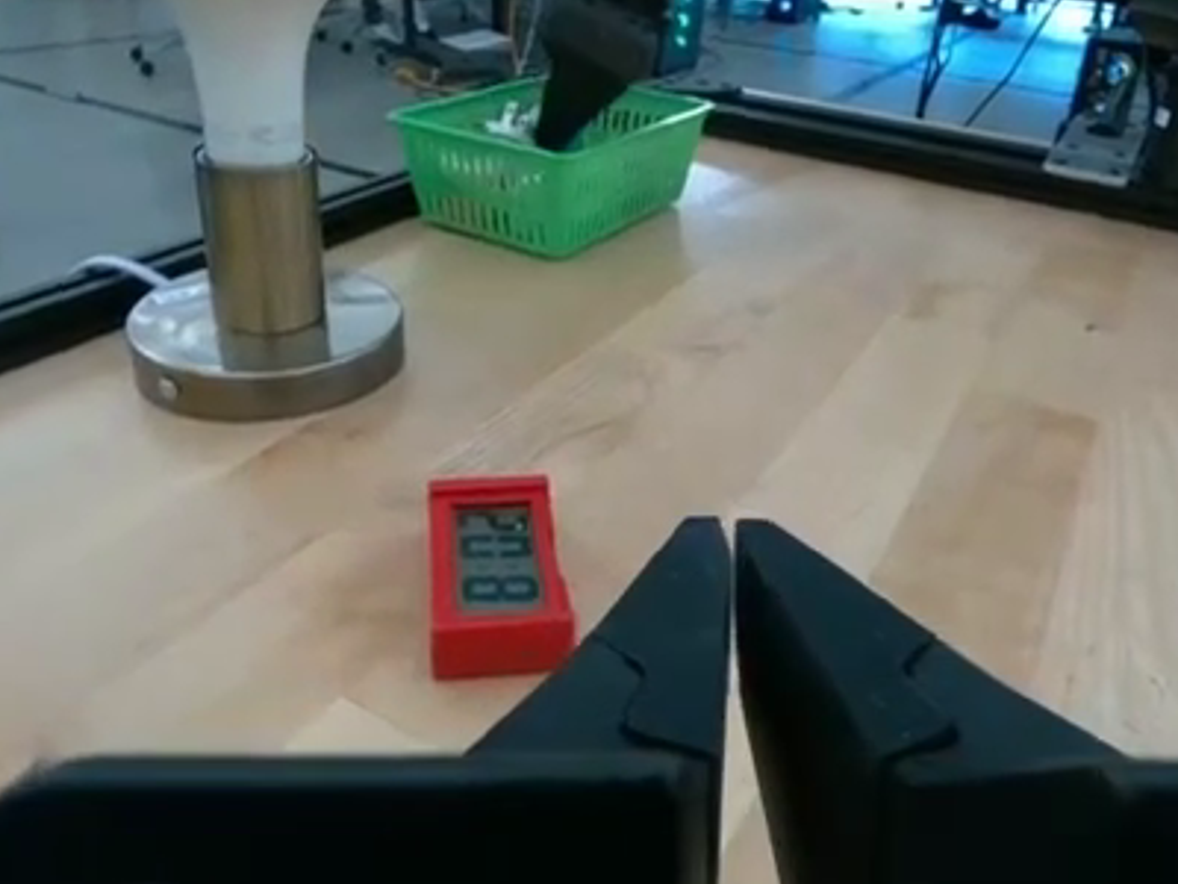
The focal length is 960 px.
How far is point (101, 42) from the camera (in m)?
4.35
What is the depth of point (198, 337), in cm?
33.1
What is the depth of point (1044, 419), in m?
0.35
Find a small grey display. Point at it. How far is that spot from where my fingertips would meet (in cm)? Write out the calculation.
Where the fingertips would meet: at (723, 551), depth ~ 11.0 cm
Small grey display: at (499, 570), depth ~ 24.3 cm
Forward = object depth - fingertip depth = 24.3 - 11.0 = 13.3 cm
Right of the fingertips ~ -4.5 cm
Down from the fingertips ~ 2.8 cm
Distance = sqrt(forward**2 + right**2 + down**2) = sqrt(13.3**2 + (-4.5)**2 + 2.8**2) = 14.3 cm
